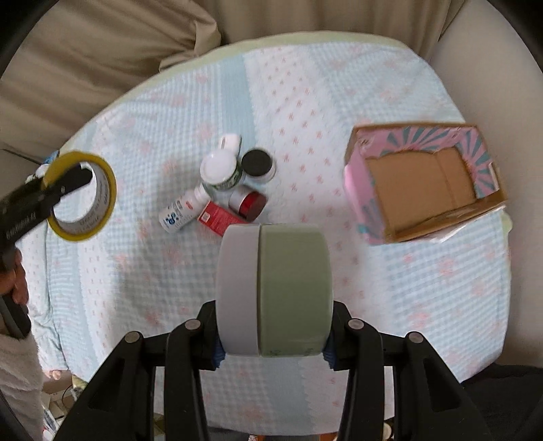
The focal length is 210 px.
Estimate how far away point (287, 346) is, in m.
0.075
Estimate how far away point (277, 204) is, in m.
0.365
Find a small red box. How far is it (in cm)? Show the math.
Pixel: (216, 218)
Edge pixels: (215, 232), (228, 211)
Size in the image = sqrt((228 - 215)**2 + (232 - 211)**2) = 25 px
Real size ~ 4.2 cm
Depth = focal length * real size / size in the image = 210 * 4.2 / 25 = 35.3 cm
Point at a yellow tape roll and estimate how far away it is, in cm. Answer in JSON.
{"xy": [104, 198], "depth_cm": 16.3}
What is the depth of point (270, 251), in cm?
8.2
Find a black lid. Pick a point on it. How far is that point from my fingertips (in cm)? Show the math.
Where the fingertips would meet: pixel (274, 288), depth ~ 12.9 cm
Black lid: pixel (257, 163), depth ~ 34.0 cm
Forward = object depth - fingertip depth = 34.0 - 12.9 = 21.1 cm
Right of the fingertips ~ -2.6 cm
Down from the fingertips ~ -15.3 cm
Distance = sqrt(forward**2 + right**2 + down**2) = sqrt(21.1**2 + (-2.6)**2 + (-15.3)**2) = 26.2 cm
